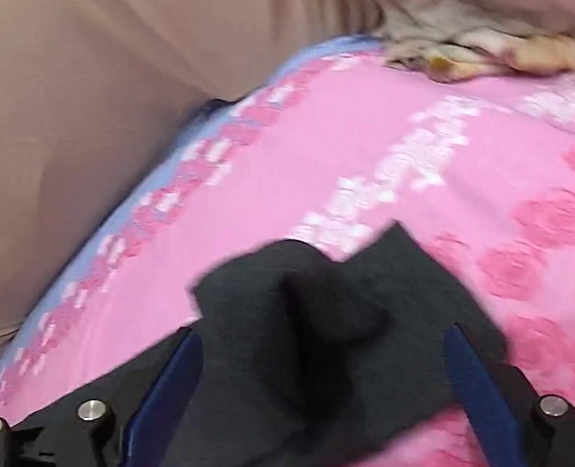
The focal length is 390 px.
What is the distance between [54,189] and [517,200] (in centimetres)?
56.8

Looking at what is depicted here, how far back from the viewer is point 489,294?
0.158m

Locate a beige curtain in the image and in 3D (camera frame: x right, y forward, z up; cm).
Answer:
(38, 32), at (-32.6, 37.9, 25.1)

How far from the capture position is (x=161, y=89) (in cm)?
50.8

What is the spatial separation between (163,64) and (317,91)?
0.222m

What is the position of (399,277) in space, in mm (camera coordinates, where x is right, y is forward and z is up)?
(57, 196, -23)

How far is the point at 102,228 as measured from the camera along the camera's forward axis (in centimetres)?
59.2

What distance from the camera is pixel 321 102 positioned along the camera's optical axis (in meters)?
0.389

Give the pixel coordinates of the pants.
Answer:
(298, 351)

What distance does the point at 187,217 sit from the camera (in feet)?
1.373

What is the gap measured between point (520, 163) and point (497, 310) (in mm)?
92

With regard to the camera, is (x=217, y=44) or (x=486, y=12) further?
(x=217, y=44)

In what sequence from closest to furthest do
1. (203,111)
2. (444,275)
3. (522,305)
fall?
(522,305)
(444,275)
(203,111)

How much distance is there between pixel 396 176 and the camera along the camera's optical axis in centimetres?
25.2

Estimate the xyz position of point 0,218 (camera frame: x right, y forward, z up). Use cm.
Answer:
(-43.2, 47.3, 1.9)

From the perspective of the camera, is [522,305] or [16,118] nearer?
[522,305]

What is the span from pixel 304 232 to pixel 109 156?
39.7 centimetres

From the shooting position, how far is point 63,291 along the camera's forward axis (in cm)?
56.0

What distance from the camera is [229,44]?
472mm
